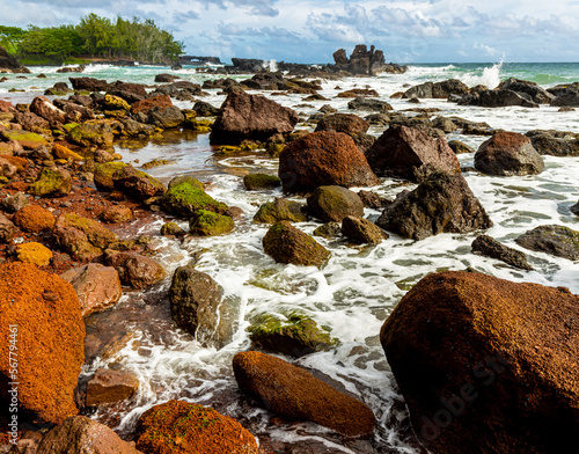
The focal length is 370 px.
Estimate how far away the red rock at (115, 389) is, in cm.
272.3
